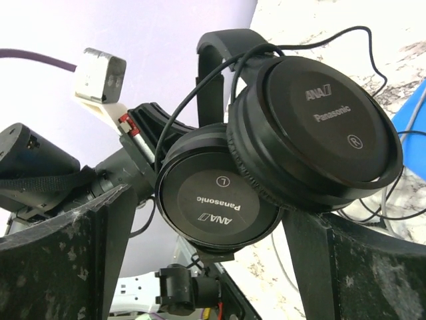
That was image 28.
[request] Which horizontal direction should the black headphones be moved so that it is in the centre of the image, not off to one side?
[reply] left
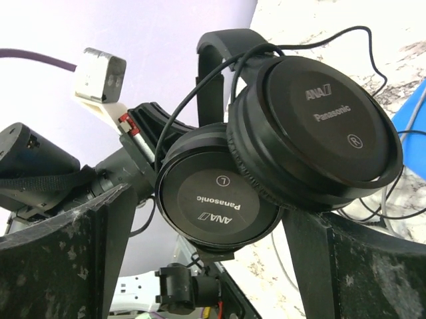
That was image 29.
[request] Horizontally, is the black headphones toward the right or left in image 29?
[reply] right
